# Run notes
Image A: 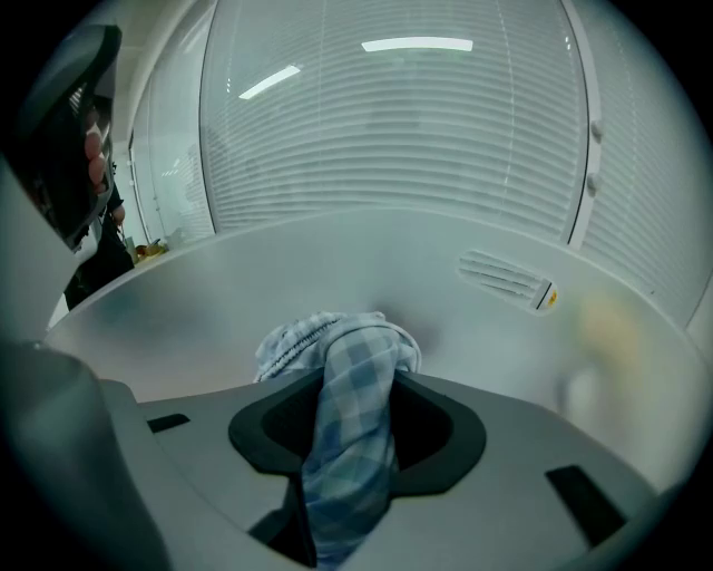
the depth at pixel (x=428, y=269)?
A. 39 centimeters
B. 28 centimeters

B. 28 centimeters

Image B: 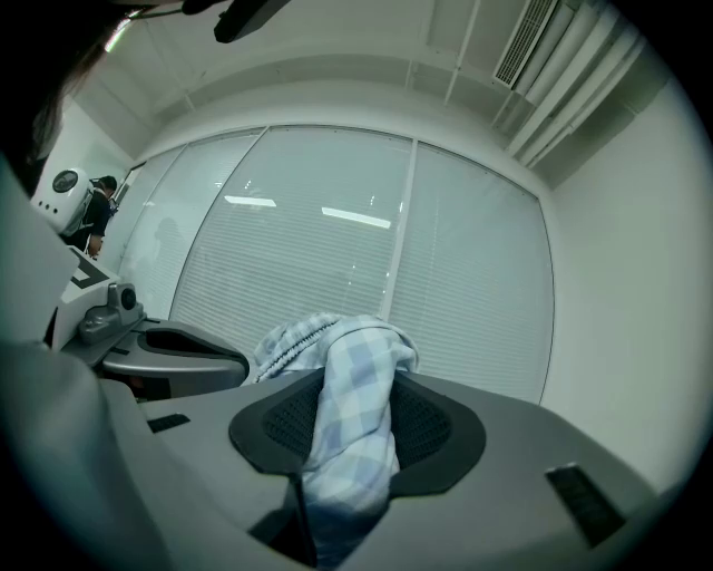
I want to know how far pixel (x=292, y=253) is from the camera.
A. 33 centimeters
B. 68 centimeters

B. 68 centimeters

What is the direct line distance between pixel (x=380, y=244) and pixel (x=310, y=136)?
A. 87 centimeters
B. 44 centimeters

A. 87 centimeters

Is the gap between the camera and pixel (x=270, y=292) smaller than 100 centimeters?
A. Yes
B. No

A. Yes

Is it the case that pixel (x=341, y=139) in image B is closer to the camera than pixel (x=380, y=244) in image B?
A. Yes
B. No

B. No

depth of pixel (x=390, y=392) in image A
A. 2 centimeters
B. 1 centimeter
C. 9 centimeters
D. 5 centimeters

C. 9 centimeters

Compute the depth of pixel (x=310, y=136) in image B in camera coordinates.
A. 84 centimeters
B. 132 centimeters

A. 84 centimeters

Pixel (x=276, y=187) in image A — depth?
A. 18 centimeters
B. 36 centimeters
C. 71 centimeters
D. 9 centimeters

B. 36 centimeters

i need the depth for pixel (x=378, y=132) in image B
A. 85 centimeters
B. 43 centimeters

A. 85 centimeters

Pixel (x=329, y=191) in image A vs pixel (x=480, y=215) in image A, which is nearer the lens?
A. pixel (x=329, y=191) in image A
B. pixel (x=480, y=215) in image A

B. pixel (x=480, y=215) in image A

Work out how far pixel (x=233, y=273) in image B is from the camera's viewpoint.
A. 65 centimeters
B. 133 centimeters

A. 65 centimeters

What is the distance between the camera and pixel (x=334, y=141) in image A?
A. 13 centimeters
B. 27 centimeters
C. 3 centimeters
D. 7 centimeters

B. 27 centimeters

